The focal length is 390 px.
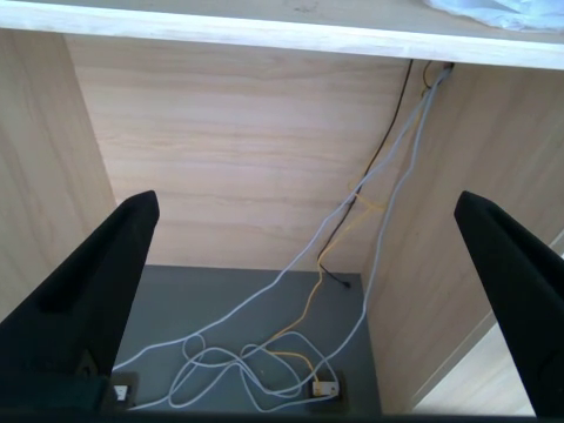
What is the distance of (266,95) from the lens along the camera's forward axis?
84.3cm

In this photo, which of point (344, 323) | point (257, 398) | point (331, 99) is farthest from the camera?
point (344, 323)

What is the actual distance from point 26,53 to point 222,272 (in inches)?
31.58

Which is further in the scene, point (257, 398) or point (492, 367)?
point (257, 398)

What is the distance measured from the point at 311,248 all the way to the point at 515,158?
0.707 meters

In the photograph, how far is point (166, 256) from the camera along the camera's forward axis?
1.242 metres

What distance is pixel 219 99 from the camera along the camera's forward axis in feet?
2.784

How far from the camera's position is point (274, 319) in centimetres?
116.1

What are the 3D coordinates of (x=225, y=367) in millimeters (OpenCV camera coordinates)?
(-153, 428, 1062)

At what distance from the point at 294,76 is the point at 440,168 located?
348mm

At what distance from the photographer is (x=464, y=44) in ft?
0.807

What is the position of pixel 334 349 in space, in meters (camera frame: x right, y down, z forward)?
(0.154, 0.397, 1.110)

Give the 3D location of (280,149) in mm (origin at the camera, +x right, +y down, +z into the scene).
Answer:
(-1, -146, 941)

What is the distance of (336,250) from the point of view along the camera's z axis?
119.7 centimetres

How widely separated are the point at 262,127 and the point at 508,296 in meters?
0.830

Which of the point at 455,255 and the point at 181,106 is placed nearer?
the point at 455,255

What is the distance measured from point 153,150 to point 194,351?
0.563 m

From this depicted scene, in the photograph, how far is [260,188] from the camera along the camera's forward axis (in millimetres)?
1029

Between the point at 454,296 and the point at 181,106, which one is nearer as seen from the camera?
the point at 454,296

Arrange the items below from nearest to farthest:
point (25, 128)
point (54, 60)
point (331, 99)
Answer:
1. point (25, 128)
2. point (54, 60)
3. point (331, 99)

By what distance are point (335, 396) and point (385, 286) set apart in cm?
32.5

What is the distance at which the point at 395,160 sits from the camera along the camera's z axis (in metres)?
0.943

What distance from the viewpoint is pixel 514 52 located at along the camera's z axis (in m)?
0.248
